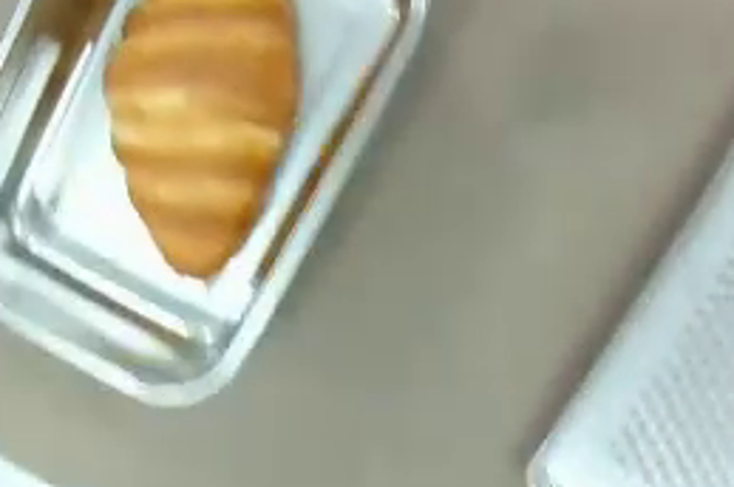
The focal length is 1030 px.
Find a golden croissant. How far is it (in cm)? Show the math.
Position in the image: (202, 77)
Edge pixels: (120, 44), (296, 116)
Apparent size = sqrt((296 - 120)^2 + (116 - 44)^2) = 190 px
True size: about 6.8 cm
Depth = focal length * true size / apparent size = 1030 * 6.8 / 190 = 36.9 cm
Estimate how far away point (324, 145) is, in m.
0.38
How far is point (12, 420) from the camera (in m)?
0.44
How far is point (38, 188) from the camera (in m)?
0.41
